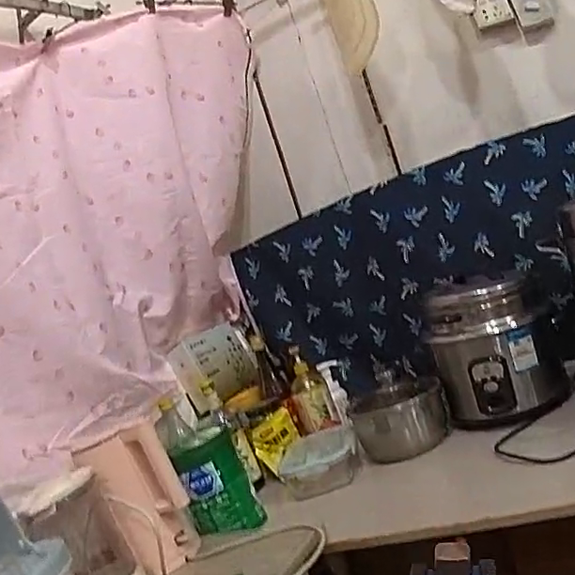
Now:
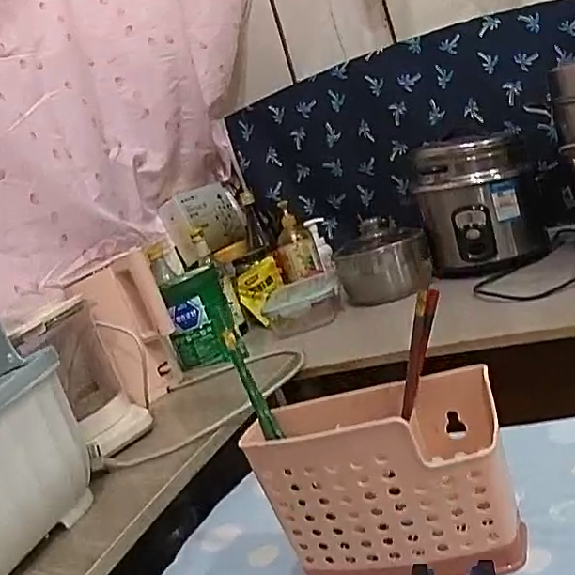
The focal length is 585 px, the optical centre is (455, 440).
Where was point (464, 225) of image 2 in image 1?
[482, 378]
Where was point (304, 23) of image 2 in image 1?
[306, 150]
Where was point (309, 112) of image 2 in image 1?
[316, 249]
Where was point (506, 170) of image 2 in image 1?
[522, 316]
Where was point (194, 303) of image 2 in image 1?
[207, 469]
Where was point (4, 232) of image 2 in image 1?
[8, 393]
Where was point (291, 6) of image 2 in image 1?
[291, 132]
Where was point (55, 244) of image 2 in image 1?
[62, 403]
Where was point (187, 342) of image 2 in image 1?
[203, 509]
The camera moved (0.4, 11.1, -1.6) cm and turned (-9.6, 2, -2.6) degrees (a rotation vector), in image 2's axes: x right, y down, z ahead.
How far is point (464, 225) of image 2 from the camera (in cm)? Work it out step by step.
Match in image 1: (482, 378)
Lens distortion: too large to triangulate
Estimated depth ≈ 101.3 cm
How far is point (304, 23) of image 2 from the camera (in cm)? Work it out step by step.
Match in image 1: (306, 150)
Lens distortion: too large to triangulate
Estimated depth ≈ 116.5 cm
